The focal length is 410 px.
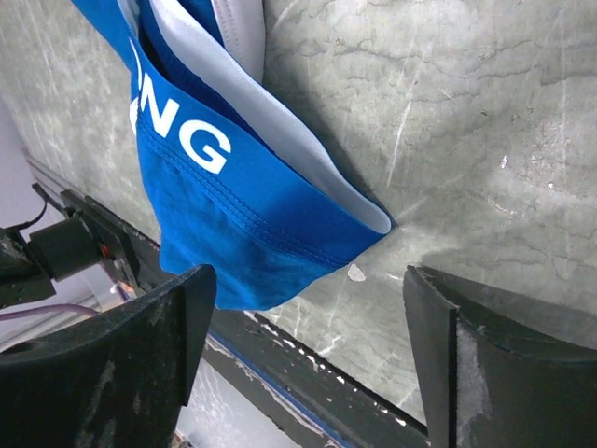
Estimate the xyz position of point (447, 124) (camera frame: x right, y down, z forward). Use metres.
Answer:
(0.043, -0.029, 0.114)

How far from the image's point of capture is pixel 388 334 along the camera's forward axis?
176 millimetres

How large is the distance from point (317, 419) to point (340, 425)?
27 mm

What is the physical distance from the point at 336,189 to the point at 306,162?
0.046 feet

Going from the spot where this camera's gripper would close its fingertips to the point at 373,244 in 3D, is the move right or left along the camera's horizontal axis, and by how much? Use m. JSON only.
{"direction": "right", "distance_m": 0.025}

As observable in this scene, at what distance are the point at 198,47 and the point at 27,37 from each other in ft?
1.143

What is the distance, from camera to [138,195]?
35.0 cm

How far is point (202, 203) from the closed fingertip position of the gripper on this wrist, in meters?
0.049

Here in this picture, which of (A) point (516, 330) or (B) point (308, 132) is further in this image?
(B) point (308, 132)

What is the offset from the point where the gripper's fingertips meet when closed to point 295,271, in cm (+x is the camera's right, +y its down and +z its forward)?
(-0.5, 0.1, 1.1)

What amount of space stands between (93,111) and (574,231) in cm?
35.3

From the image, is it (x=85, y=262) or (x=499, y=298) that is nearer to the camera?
(x=499, y=298)

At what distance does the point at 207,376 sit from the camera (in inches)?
16.97

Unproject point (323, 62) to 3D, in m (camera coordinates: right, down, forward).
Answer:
(0.009, -0.056, 0.138)

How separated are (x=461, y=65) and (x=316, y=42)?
2.10 inches

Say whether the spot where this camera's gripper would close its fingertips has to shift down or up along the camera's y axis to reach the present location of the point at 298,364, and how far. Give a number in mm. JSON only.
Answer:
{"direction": "down", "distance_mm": 72}

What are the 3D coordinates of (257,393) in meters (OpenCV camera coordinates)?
(-0.033, 0.139, 0.335)

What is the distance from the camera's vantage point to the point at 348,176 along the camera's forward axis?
153 mm

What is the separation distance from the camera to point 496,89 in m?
0.099

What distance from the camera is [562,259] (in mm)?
105

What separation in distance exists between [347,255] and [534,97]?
0.081 metres

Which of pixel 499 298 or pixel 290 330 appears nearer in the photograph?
pixel 499 298

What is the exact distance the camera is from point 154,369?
10.2 cm

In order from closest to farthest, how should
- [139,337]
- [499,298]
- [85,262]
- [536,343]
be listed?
1. [536,343]
2. [139,337]
3. [499,298]
4. [85,262]

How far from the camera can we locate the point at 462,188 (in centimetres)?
11.9

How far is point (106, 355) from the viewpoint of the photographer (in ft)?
0.264

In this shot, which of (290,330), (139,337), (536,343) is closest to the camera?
(536,343)
